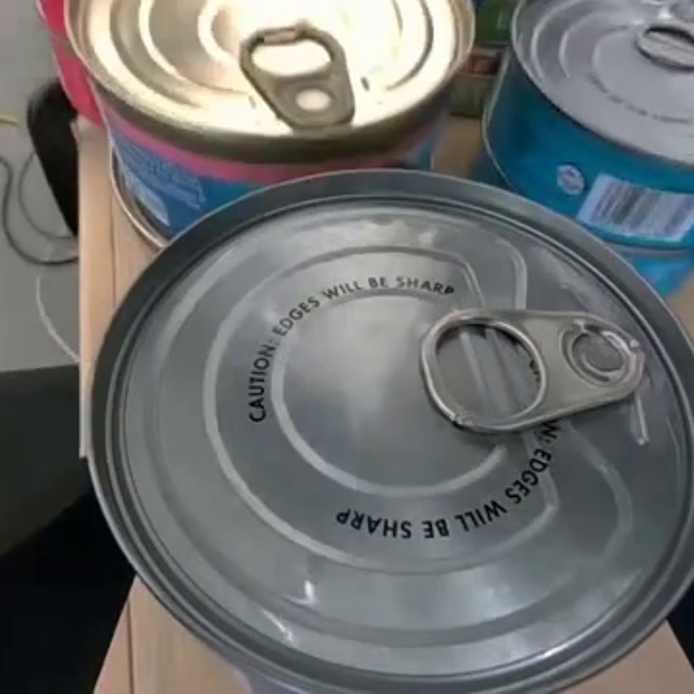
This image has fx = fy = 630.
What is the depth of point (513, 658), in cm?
6.8
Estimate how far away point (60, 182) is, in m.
0.444
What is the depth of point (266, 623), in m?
0.067
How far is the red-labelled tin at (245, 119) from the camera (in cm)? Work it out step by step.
Real size ≈ 6.9 cm
Edge pixels: (106, 119), (440, 119)
Size in pixels = 440 − 106 = 334 px
Depth = focal length × real size / size in pixels = 630 × 6.9 / 334 = 13.0 cm
